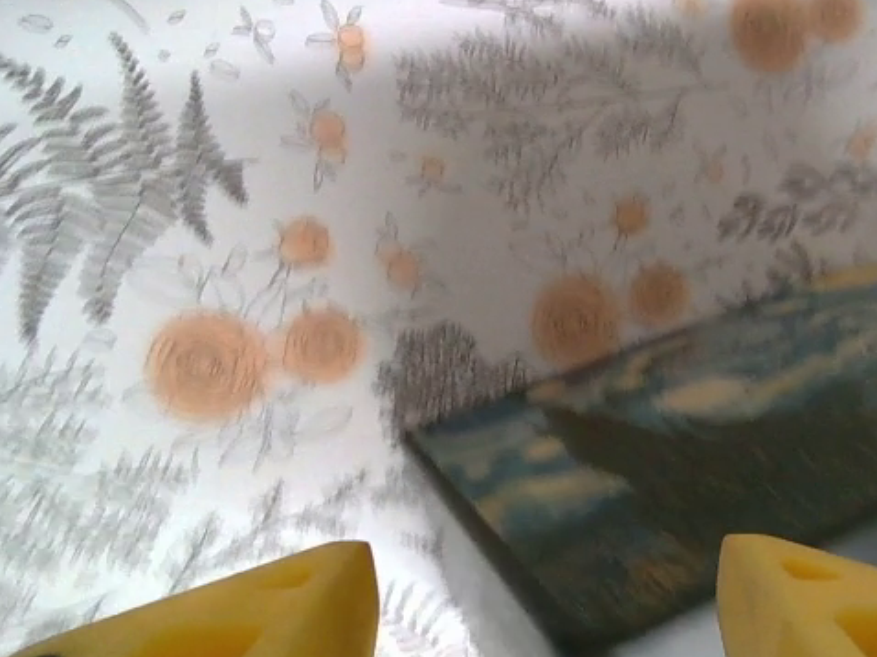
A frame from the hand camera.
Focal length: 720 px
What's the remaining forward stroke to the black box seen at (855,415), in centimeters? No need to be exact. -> 9 centimeters.
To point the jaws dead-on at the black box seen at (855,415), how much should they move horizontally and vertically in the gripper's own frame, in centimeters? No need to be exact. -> 8 centimeters to the right, then 3 centimeters down.
